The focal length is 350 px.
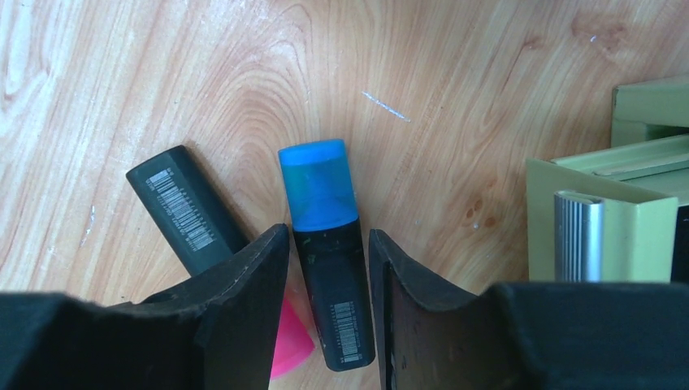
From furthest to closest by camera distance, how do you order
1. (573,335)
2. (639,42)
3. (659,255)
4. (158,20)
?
(639,42) → (158,20) → (659,255) → (573,335)

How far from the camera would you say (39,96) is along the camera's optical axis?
12.8 cm

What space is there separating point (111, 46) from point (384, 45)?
0.10 metres

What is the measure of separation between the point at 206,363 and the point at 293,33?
11.5 centimetres

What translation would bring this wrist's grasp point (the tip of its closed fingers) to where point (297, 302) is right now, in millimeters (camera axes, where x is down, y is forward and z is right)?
(33, 12, -14)

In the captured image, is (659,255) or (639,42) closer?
(659,255)

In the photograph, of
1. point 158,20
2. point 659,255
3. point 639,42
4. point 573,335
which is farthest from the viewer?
point 639,42

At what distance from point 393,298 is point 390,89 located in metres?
0.09

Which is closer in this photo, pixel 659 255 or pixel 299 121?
pixel 659 255

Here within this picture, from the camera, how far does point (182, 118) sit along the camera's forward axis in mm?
136

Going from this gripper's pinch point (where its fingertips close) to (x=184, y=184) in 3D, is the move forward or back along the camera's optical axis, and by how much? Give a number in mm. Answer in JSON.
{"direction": "back", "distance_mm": 19}

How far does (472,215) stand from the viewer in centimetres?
16.0

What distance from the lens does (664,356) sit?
0.03m

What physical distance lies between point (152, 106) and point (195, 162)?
2.6 cm

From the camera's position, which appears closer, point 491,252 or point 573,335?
point 573,335

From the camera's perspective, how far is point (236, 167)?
0.14 metres

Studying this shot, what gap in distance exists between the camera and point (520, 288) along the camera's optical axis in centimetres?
3.5

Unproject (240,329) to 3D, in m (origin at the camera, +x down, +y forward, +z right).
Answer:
(0.033, 0.083, -0.024)

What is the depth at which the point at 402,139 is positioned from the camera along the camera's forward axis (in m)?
0.15

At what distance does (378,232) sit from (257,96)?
71mm

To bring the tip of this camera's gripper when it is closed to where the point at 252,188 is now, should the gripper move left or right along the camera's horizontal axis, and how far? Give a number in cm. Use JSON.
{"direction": "left", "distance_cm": 3.1}

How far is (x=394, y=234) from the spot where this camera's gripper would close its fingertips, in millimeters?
31

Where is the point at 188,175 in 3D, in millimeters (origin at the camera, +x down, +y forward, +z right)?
(-6, 131, -57)

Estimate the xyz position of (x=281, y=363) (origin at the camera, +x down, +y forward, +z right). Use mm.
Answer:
(74, 150, -26)

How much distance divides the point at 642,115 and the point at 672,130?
11mm

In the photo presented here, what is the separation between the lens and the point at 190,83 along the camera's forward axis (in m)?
0.13

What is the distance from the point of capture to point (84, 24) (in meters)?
0.12
